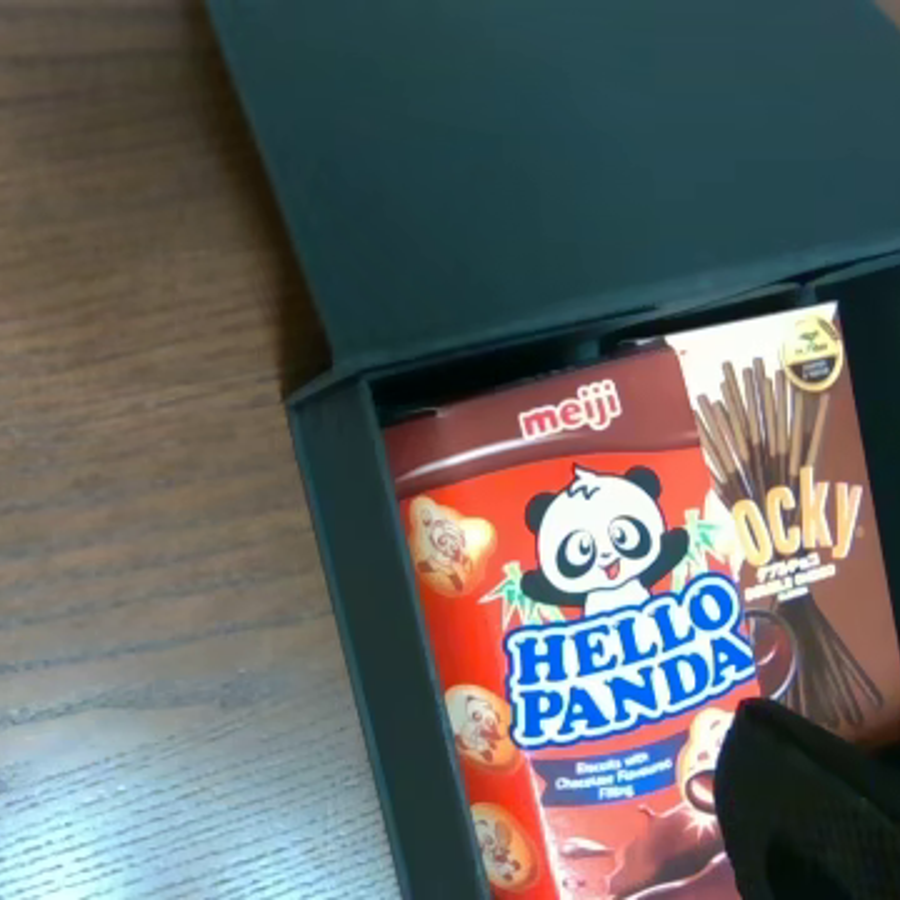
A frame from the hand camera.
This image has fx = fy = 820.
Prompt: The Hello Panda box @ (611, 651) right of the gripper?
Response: Yes

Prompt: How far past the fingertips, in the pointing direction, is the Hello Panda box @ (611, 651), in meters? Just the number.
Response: 0.071

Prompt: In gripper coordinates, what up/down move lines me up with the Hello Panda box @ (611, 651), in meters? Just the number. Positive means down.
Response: 0.046

